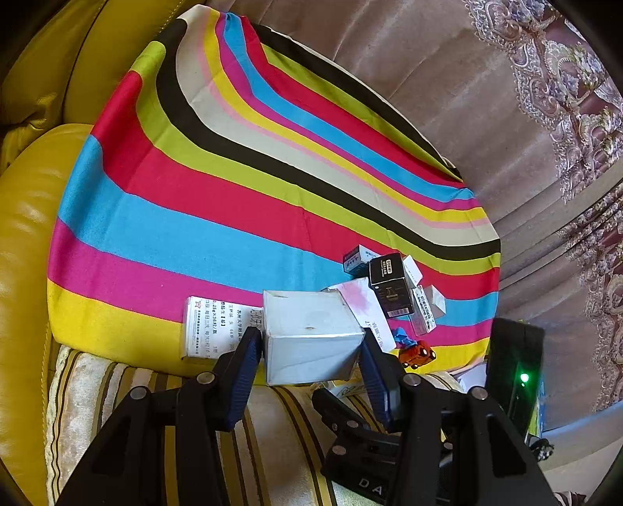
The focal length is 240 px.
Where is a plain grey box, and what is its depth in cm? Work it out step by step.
Location: (307, 334)
Edges: (265, 338), (364, 334)
Apparent span = sqrt((364 - 265)^2 + (338 - 334)^2) = 99 px
True span: about 4.5 cm
Depth = focal length * true span / apparent span = 240 * 4.5 / 99 = 10.9 cm
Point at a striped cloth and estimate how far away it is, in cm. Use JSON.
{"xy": [194, 195], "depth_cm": 22.5}
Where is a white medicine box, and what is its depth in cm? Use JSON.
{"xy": [210, 327], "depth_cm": 14.3}
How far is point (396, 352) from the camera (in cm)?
29.2
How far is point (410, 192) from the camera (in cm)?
60.5
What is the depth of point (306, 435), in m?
0.133
